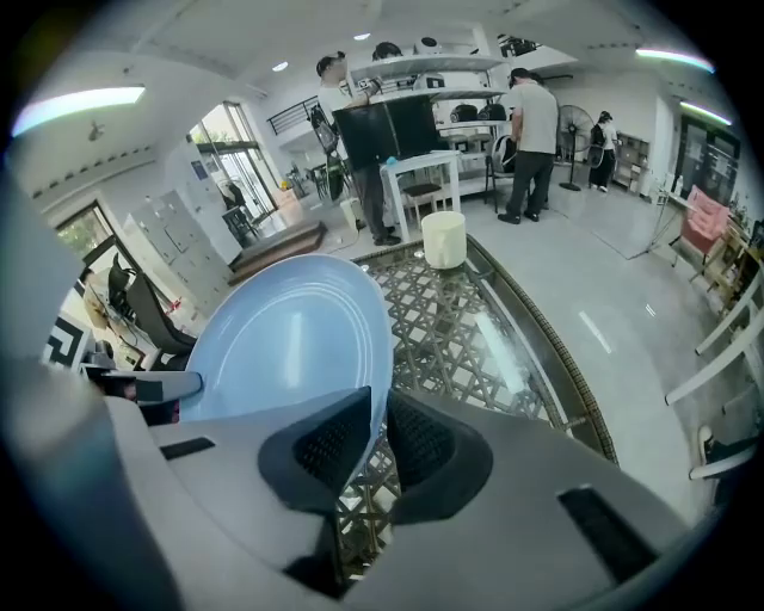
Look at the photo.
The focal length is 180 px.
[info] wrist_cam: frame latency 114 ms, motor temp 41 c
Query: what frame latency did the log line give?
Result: 114 ms
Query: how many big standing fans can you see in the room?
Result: there's one standing fan.
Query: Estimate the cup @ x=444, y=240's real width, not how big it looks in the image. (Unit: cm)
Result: 7.9 centimeters
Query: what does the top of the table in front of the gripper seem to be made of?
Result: it looks like clear glass over a woven lattice.
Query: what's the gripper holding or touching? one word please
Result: plate
